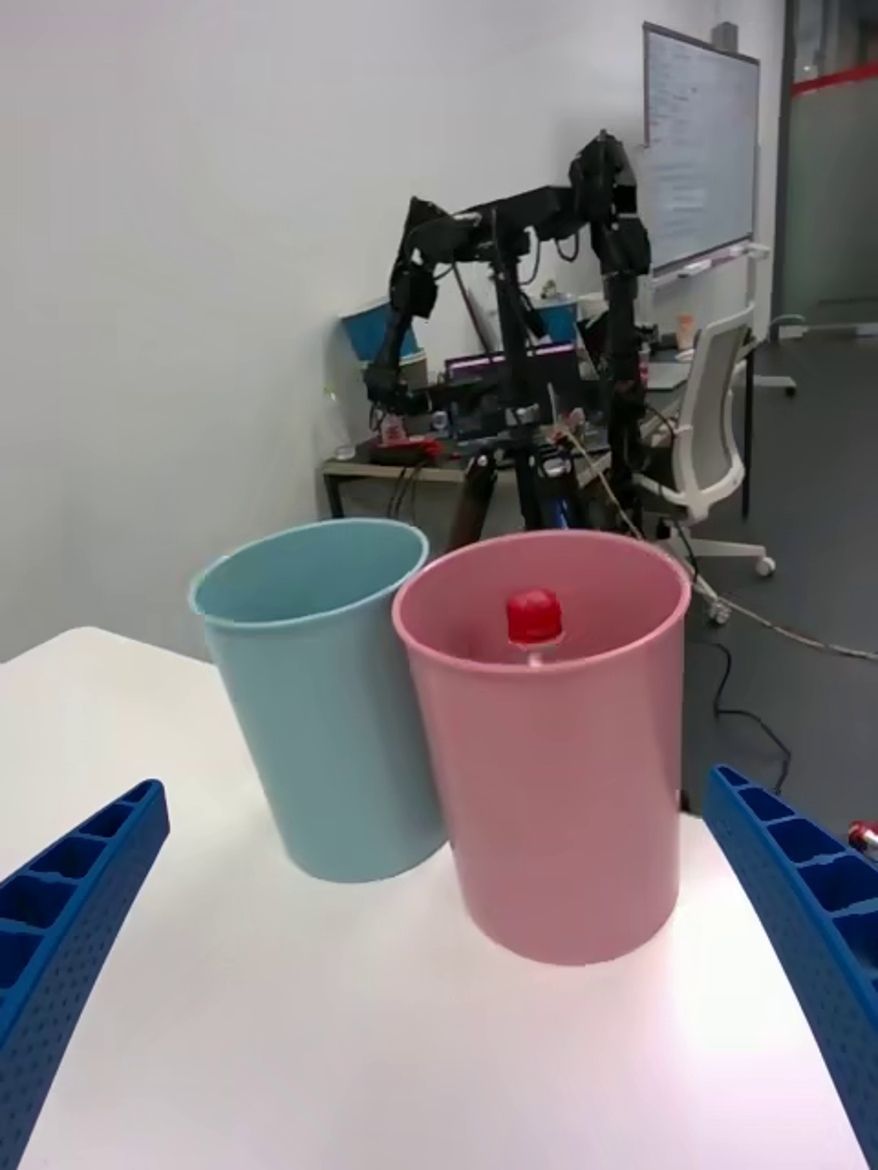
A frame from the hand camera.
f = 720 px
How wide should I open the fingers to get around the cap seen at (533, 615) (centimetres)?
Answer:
My estimate is 3.0cm.
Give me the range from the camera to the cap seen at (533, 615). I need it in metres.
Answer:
The camera is 0.409m from the cap seen at (533, 615).
